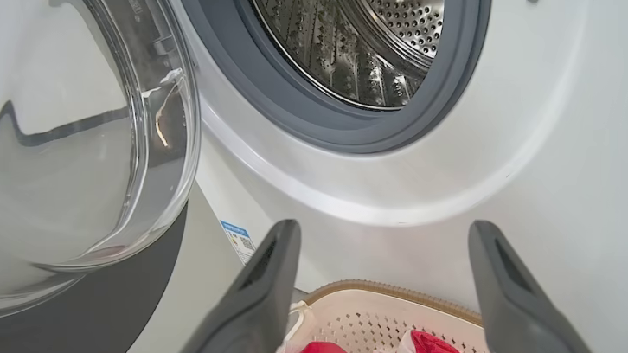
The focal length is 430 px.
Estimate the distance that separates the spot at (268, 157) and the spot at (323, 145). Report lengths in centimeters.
10.8
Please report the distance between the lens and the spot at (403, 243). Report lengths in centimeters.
46.4
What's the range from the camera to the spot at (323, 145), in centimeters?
48.8
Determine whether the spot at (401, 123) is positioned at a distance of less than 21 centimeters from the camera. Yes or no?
no
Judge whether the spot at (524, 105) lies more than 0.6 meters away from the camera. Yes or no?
no
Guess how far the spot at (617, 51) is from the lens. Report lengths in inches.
9.0
